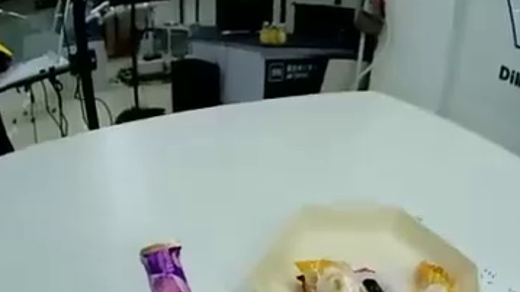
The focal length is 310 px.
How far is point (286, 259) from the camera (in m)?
0.266
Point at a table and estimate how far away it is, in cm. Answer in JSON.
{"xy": [70, 215], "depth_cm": 33.8}
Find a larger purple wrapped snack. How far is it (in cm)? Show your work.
Position in the image: (169, 279)
Edges: (150, 287), (186, 278)
Apparent size = √((186 - 150)² + (287 - 278)²) = 37 px
Physical size ≈ 3.1 cm
Distance = focal length · physical size / apparent size = 310 · 3.1 / 37 = 26.0 cm
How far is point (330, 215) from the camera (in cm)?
30.8
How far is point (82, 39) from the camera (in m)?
0.734
